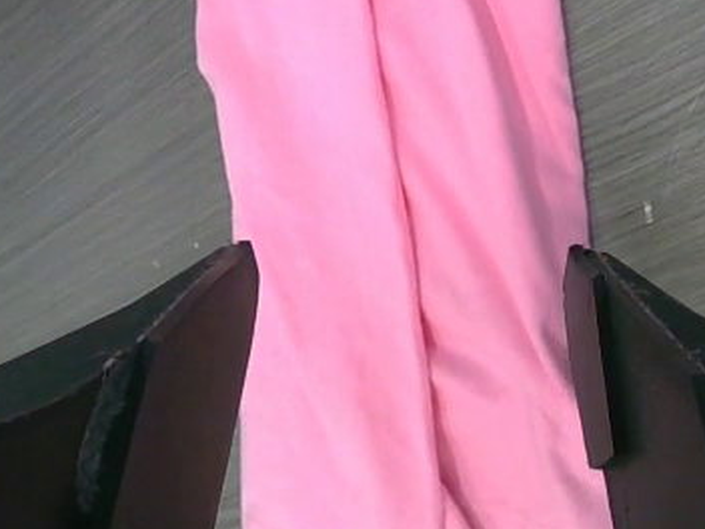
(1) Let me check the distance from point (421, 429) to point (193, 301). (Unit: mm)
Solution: 240
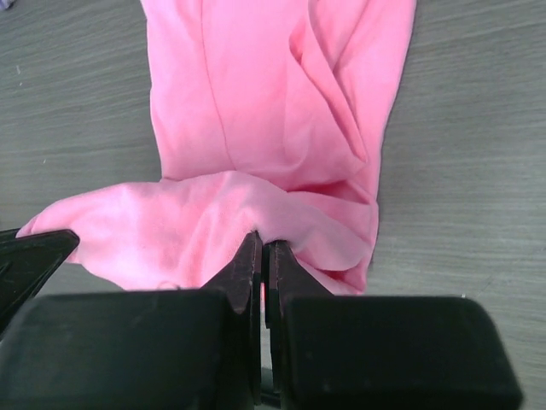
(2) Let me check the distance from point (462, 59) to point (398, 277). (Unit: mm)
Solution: 165
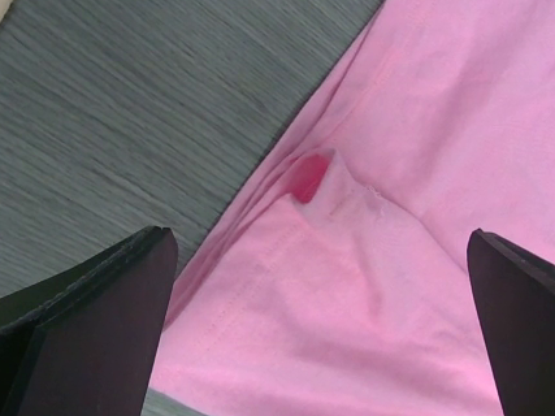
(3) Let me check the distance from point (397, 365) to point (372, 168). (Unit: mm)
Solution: 105
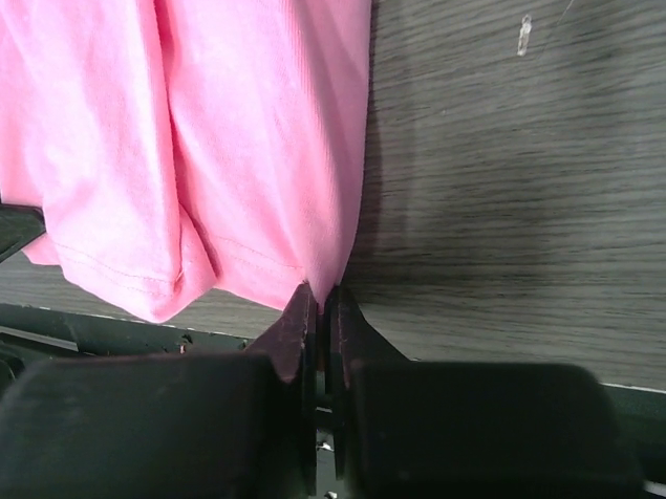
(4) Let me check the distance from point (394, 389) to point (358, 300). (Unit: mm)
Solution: 111
